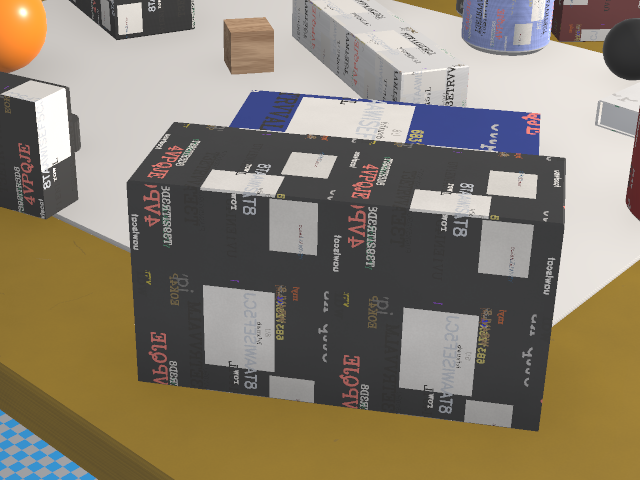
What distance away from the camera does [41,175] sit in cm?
63.2

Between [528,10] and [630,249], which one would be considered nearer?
[630,249]

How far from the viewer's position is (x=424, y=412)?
498mm

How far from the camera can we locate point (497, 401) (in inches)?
19.27

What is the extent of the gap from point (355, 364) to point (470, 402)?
0.05 metres

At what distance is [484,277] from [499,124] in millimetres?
270

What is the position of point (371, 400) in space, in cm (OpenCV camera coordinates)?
(2.1, 6.6, 50.1)

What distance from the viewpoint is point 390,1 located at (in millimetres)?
1009

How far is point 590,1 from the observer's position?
0.92 meters

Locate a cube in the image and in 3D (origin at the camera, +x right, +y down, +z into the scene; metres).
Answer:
(248, 45), at (-0.049, -0.134, 0.840)

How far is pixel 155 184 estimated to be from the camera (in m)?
0.47

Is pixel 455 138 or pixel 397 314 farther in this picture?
pixel 455 138

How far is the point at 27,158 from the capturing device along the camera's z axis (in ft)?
2.07

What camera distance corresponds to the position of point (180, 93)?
32.00 inches

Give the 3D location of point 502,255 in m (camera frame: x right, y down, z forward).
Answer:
(0.069, 0.006, 0.459)

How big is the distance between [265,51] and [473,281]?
417 mm

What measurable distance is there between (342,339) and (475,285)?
6.0 centimetres

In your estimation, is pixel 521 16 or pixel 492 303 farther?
pixel 521 16
